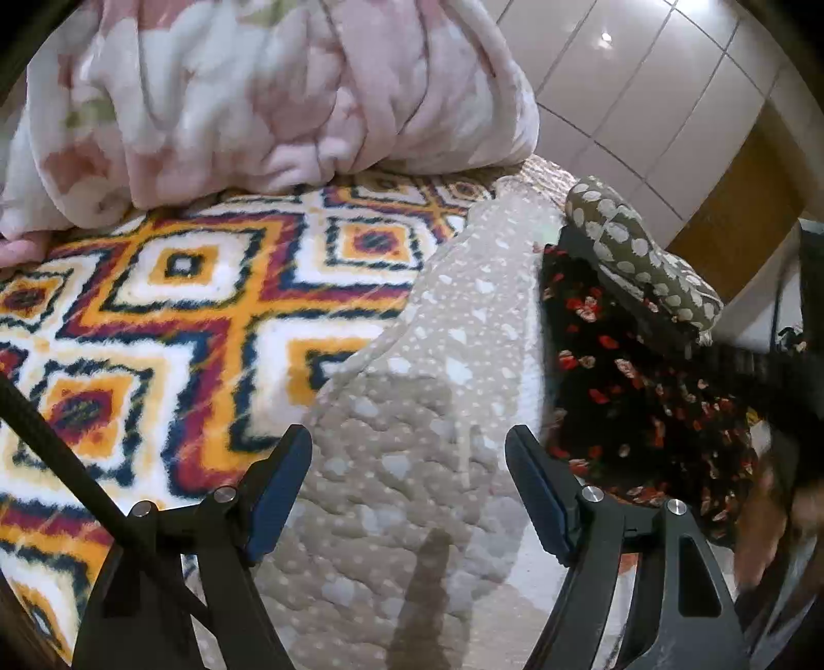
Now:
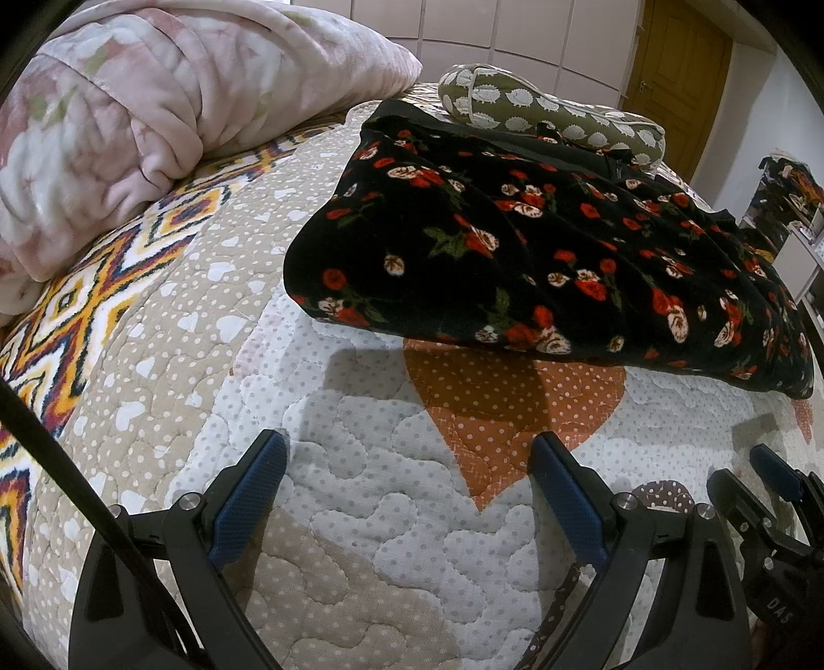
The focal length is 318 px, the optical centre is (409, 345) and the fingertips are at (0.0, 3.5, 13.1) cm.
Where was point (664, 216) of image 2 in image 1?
[714, 422]
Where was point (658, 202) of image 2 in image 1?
[713, 409]
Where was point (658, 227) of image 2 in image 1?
[709, 432]
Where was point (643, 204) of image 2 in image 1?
[705, 408]
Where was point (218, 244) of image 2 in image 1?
[443, 328]
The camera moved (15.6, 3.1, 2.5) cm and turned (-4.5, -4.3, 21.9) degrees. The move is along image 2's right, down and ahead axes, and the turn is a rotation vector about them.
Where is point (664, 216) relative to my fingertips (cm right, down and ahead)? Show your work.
In image 1: (714, 422)
Lens distortion: too large to triangulate
Depth ≈ 16.0 cm
Right of the camera ≈ 18.4 cm
Down from the camera ≈ -9.4 cm
Offset = (right, down, depth) - fingertips = (18.4, -9.4, 16.0) - (0.0, 3.5, 13.1) = (18.4, -12.9, 2.9) cm
Would closing now pinch that exact spot? no
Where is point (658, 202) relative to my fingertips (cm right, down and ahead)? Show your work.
In image 1: (713, 409)
Lens distortion: too large to triangulate
Depth ≈ 16.8 cm
Right of the camera ≈ 19.1 cm
Down from the camera ≈ -11.0 cm
Offset = (right, down, depth) - fingertips = (19.1, -11.0, 16.8) - (0.0, 3.5, 13.1) = (19.1, -14.5, 3.7) cm
Would closing now pinch that exact spot? no
